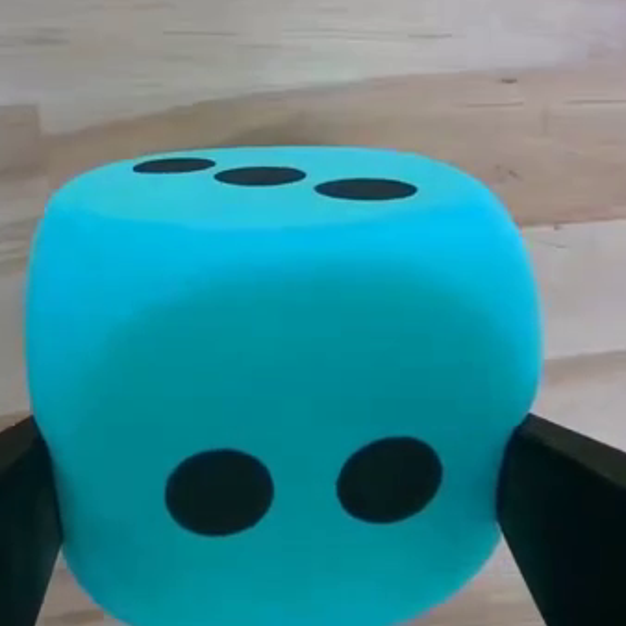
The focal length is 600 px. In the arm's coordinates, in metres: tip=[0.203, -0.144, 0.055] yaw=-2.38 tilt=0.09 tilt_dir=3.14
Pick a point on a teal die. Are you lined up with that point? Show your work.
Teal die: at (276, 389)
Going straight down, the gripper lands at: (283, 424)
Gap right in the picture: about -0.005 m
Gap up in the picture: about 0.021 m
Picture right, in the arm's axes = (cos(yaw), sin(yaw)) = (cos(-2.38), sin(-2.38)) = (-0.724, -0.690)
Picture up, in the arm's axes = (-sin(yaw), cos(yaw)) = (0.690, -0.724)
Move = gap right * picture right + gap up * picture up = -0.005 * (-0.724, -0.690) + 0.021 * (0.690, -0.724) = (0.018, -0.012) m
Goal = tip + move = (0.203, -0.144) + (0.018, -0.012) = (0.221, -0.156) m
Length of the move = sqrt(0.018^2 + (-0.012)^2) = 0.022 m
Lined up (within 0.02 m)? 0.022 >= 0.02, so no
